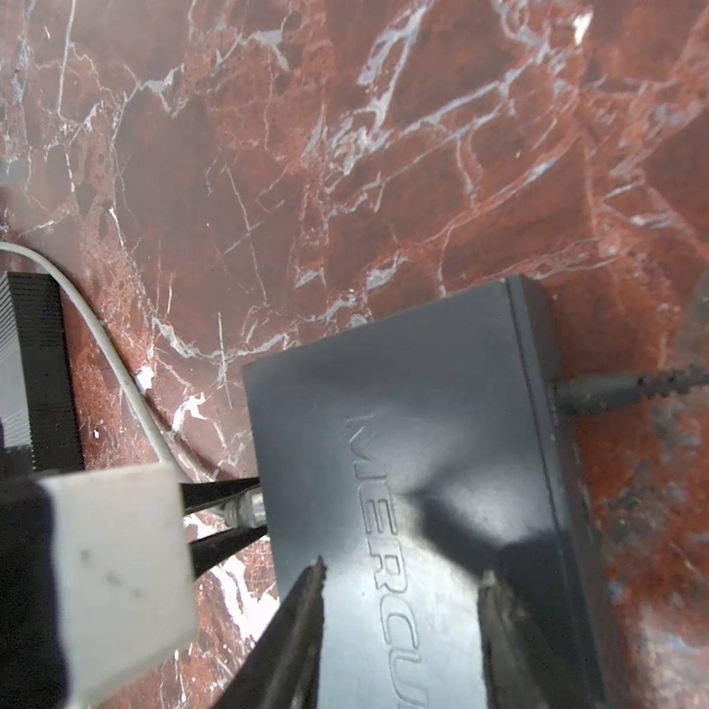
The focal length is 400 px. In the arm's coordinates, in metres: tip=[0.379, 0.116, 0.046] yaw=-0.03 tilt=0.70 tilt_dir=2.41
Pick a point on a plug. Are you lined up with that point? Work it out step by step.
Plug: at (246, 507)
Spot straight below the gripper: (421, 558)
Offset right in the image ≈ -0.086 m
Offset up in the image ≈ -0.009 m (measured parallel to the ground, though from here the point appears above the landing spot)
Image right, in the arm's axes = (cos(yaw), sin(yaw)) = (cos(-0.03), sin(-0.03)) = (1.000, -0.030)
Image up, in the arm's axes = (-sin(yaw), cos(yaw)) = (0.030, 1.000)
Move = offset right × image right + offset up × image up = -0.086 × (1.000, -0.030) + (-0.009) × (0.030, 1.000) = (-0.086, -0.006) m
Target = tip + move = (0.379, 0.116) + (-0.086, -0.006) = (0.293, 0.110) m
Distance to move = √((-0.086)² + (-0.006)²) = 0.086 m
Lined up (within 0.02 m)? 0.086 ≥ 0.02, so no
